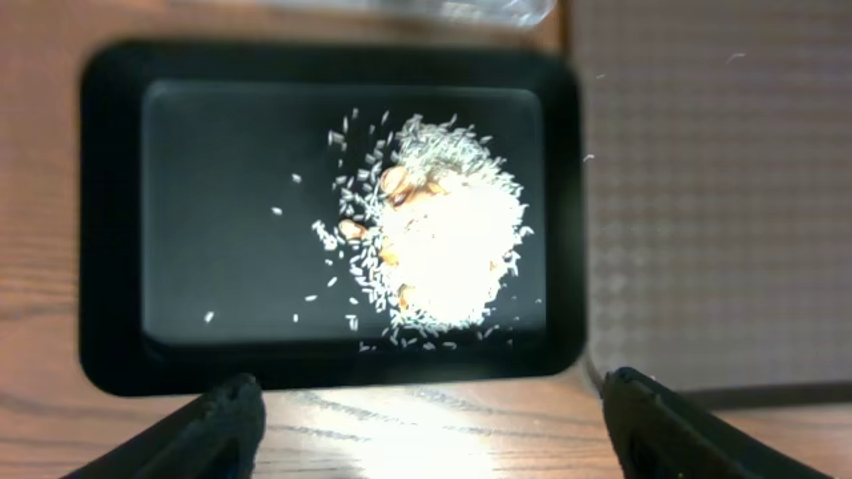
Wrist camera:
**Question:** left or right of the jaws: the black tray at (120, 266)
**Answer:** left

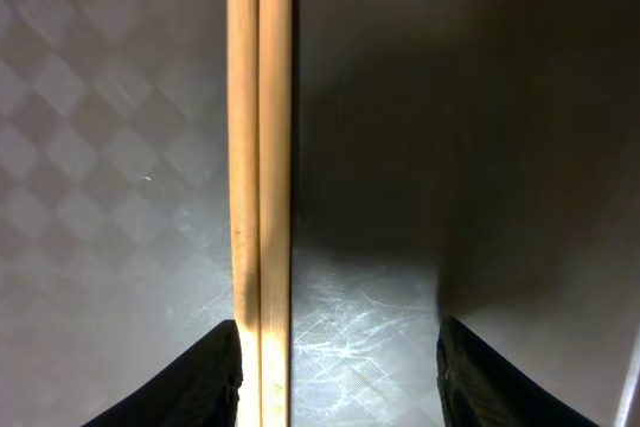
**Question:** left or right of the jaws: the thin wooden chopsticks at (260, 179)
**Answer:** left

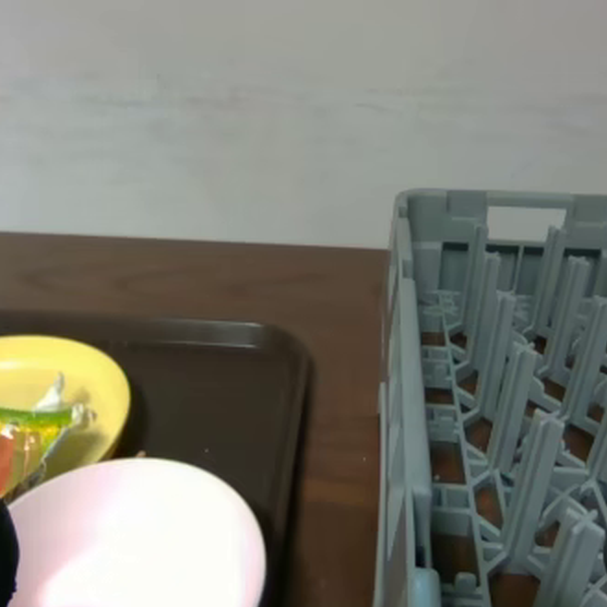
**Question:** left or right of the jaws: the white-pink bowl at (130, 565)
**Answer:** left

